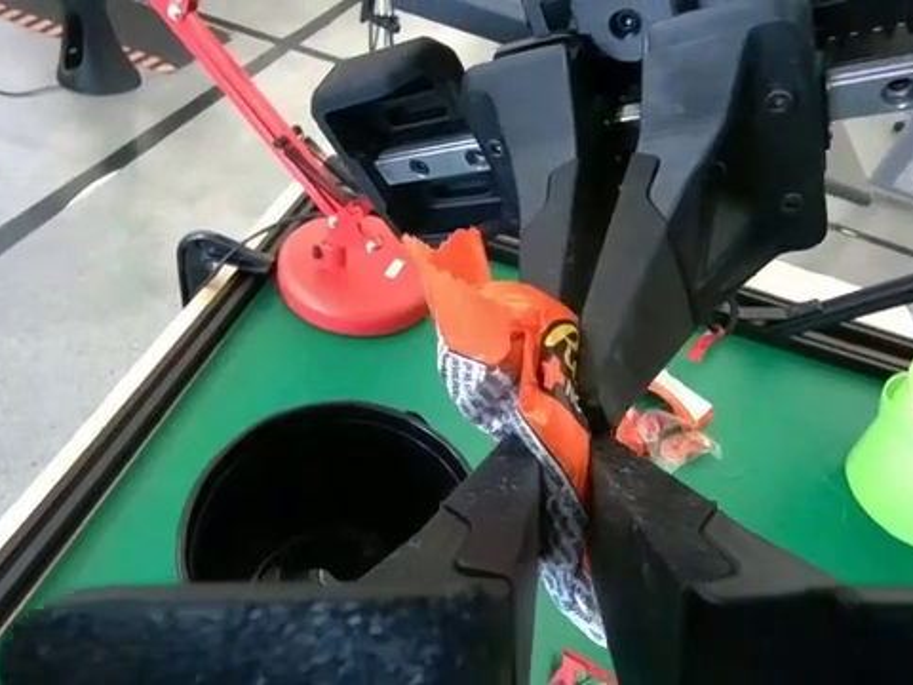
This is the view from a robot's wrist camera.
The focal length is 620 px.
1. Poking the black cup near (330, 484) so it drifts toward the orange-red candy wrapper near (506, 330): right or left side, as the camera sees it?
left
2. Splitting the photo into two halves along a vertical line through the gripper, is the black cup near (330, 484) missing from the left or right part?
right
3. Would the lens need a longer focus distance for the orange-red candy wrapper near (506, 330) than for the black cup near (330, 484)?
no
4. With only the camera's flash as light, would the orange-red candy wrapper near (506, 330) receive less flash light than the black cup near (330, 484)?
no
